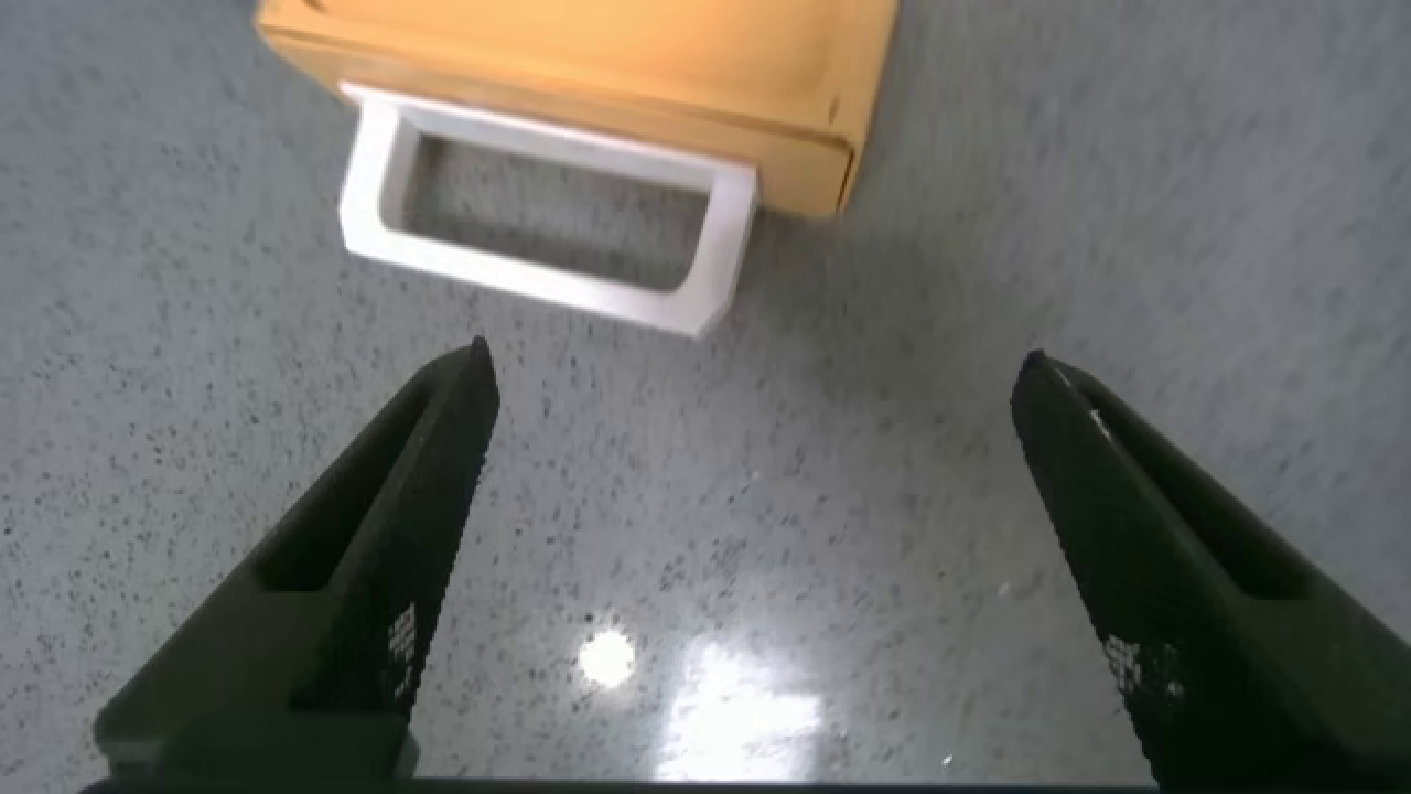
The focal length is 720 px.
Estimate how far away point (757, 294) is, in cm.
28.0
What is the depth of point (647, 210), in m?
0.286
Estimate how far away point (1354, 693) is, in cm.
6.5
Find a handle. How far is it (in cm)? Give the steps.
Pixel: (400, 117)
Edges: (349, 168), (742, 256)
Apparent span = sqrt((742 - 349)**2 + (256 - 168)**2) = 403 px
Actual span ~ 14.5 cm
Depth = focal length * actual span / apparent span = 720 * 14.5 / 403 = 25.9 cm
